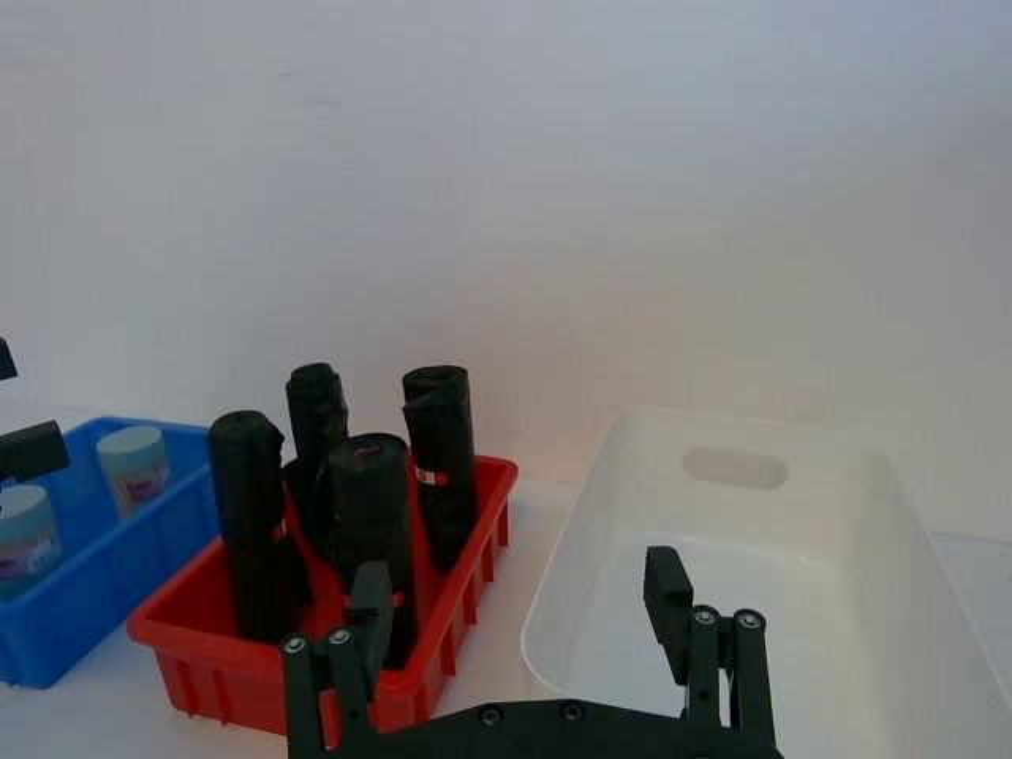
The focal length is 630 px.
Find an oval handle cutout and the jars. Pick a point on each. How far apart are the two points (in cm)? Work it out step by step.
Oval handle cutout: at (736, 468), depth ≈ 48.9 cm
Jars: at (132, 462), depth ≈ 51.1 cm
Difference in the image plane ≈ 49.0 cm
Depth difference = 51.1 − 48.9 = 2.2 cm
Distance = √(difference in the image plane² + depth difference²) = √(49.0² + 2.2²) = 49.0 cm
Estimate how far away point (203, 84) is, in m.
0.565
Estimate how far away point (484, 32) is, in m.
0.481
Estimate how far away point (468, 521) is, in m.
0.466
